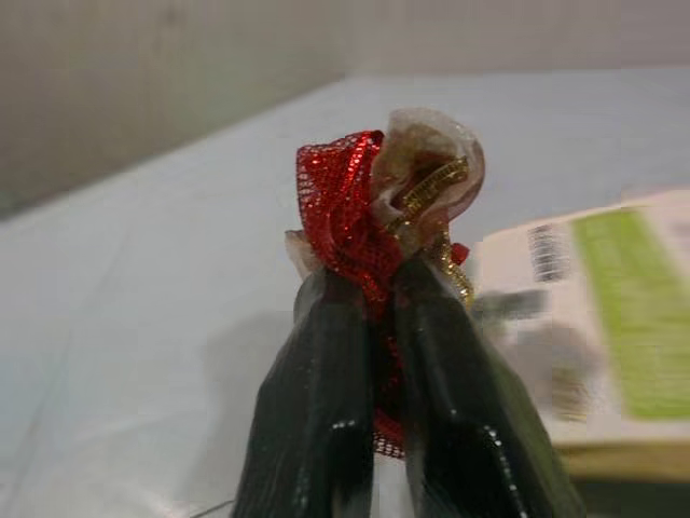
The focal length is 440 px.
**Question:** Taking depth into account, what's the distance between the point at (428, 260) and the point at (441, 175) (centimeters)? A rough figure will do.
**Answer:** 2 centimeters.

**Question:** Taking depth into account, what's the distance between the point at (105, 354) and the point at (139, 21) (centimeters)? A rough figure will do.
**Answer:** 89 centimeters.

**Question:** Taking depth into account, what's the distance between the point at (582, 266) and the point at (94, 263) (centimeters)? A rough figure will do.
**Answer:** 23 centimeters.

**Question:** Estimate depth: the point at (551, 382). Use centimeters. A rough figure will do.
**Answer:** 11 centimeters.

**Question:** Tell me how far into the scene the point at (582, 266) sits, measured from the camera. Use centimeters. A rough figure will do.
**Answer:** 15 centimeters.

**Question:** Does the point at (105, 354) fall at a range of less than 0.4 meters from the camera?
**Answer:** Yes.

